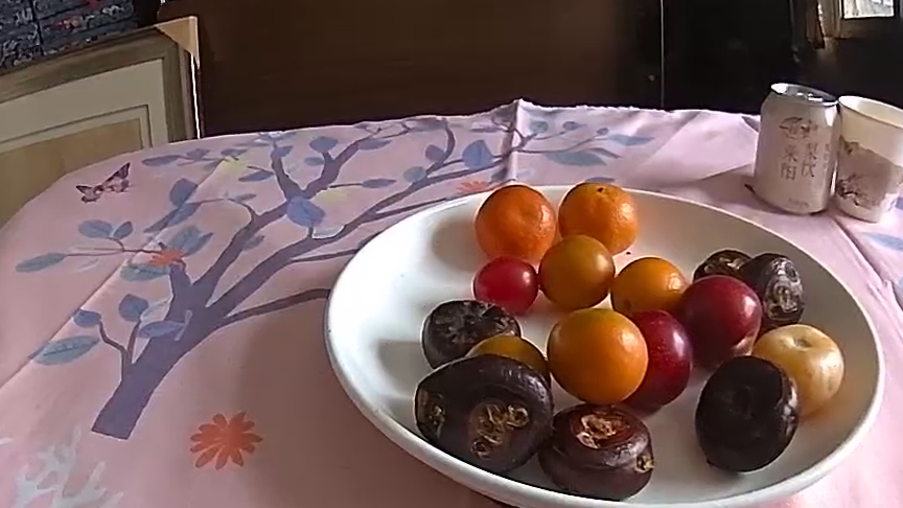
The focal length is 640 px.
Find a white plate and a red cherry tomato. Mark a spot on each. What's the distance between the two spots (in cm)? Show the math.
White plate: pixel (379, 325), depth ≈ 30.0 cm
Red cherry tomato: pixel (505, 283), depth ≈ 31.1 cm
Offset in the image plane ≈ 6.3 cm
Depth offset = 31.1 − 30.0 = 1.1 cm
Distance = √(offset in the image plane² + depth offset²) = √(6.3² + 1.1²) = 6.4 cm
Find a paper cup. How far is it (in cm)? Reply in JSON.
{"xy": [878, 158], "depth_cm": 37.1}
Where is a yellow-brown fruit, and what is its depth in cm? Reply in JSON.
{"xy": [797, 369], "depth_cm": 22.3}
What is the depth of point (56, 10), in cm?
107.2
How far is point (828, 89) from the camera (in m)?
1.011
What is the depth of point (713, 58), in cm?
99.4
